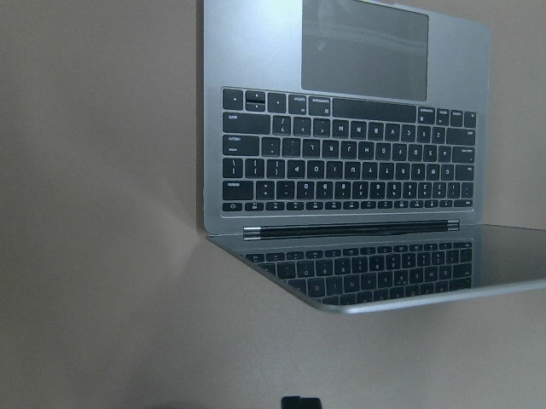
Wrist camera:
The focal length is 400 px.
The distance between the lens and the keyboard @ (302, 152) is 14 inches.
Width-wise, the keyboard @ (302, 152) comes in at 4 inches.
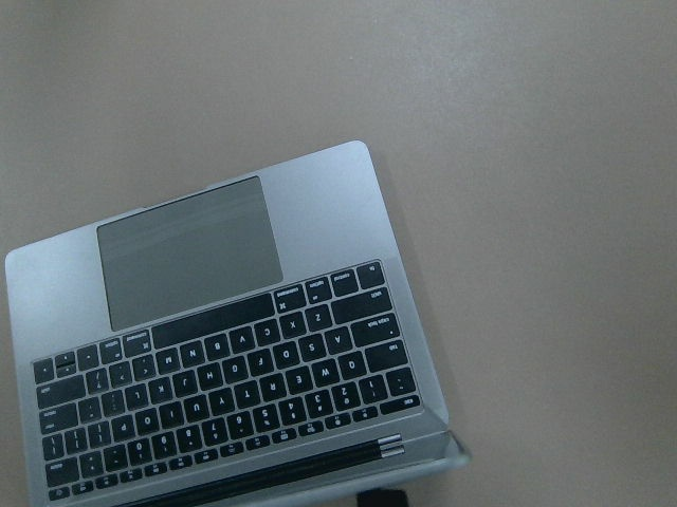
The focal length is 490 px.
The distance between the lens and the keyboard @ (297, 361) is 13 inches.
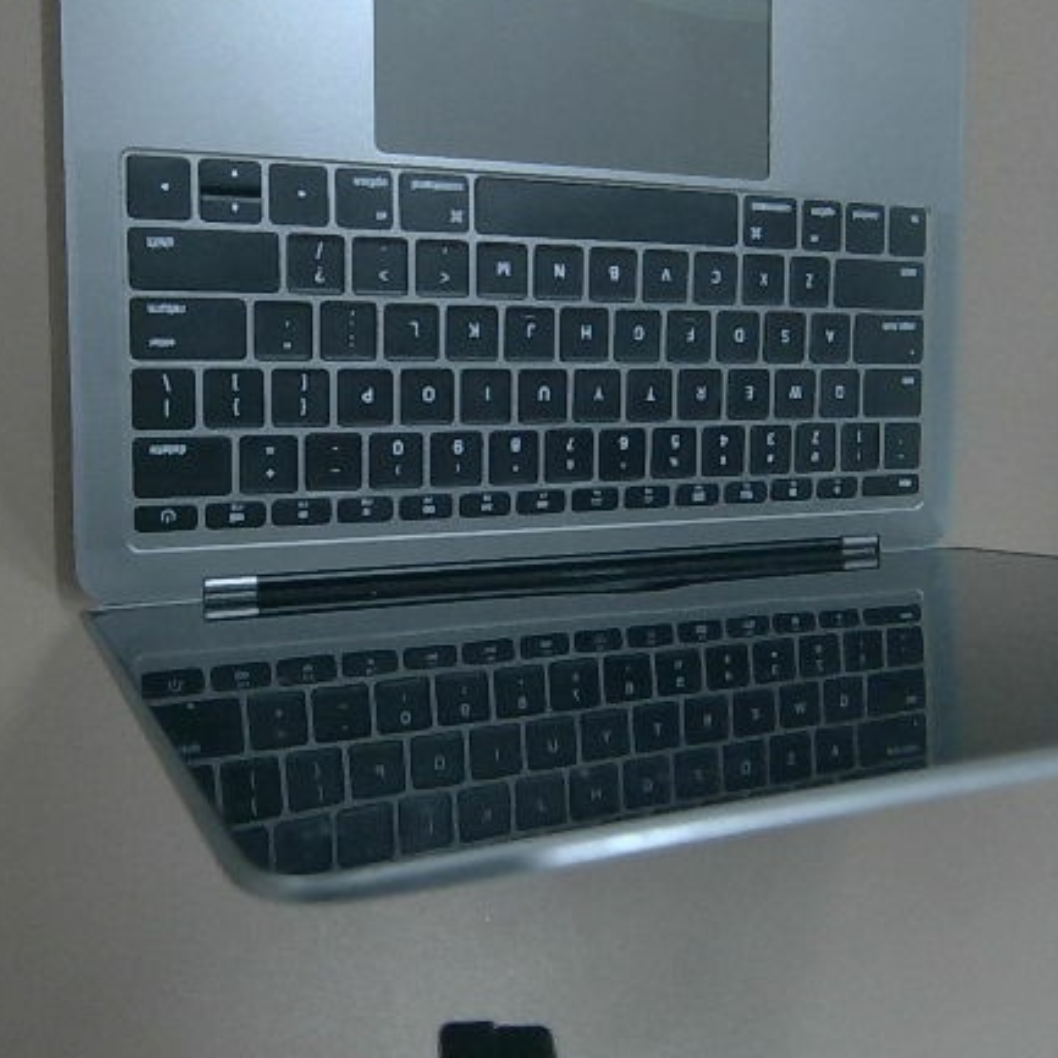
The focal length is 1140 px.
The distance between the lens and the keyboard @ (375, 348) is 13 inches.
